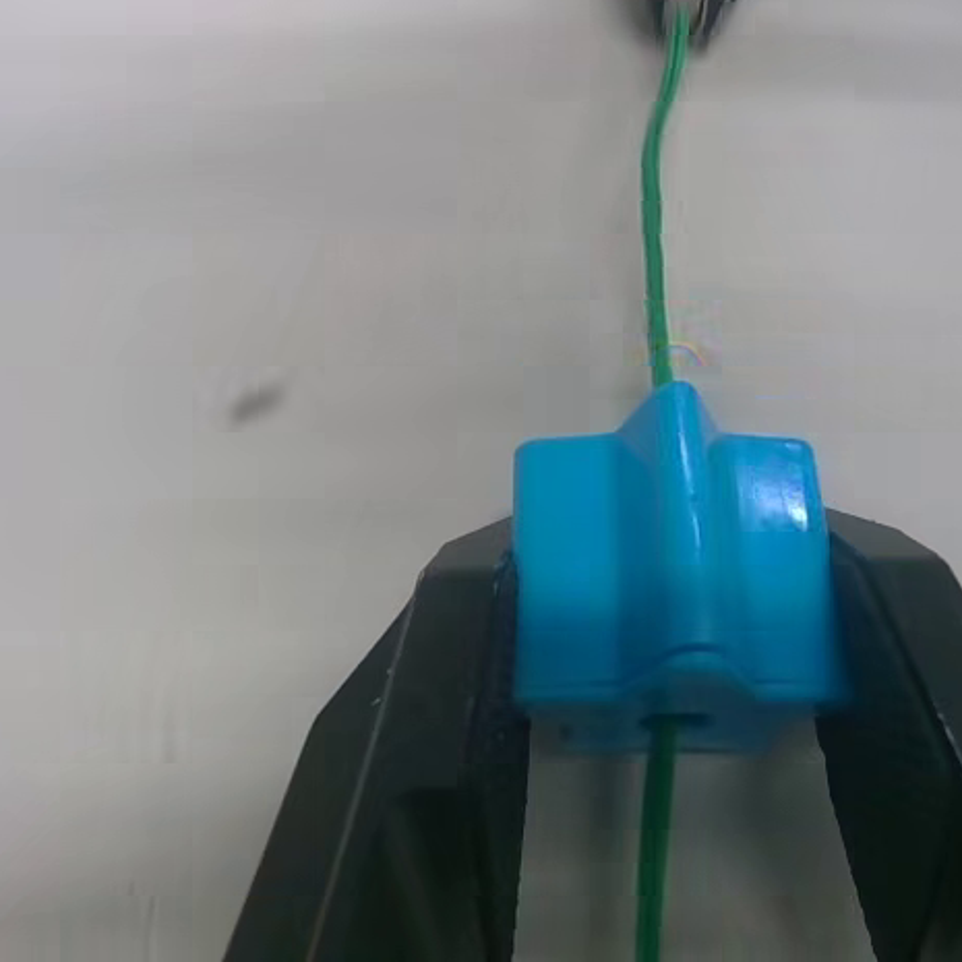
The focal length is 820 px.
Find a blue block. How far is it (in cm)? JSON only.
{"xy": [675, 594], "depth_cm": 7.2}
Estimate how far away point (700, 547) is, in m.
0.074
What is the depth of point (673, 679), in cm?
7.1
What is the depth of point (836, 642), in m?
0.076
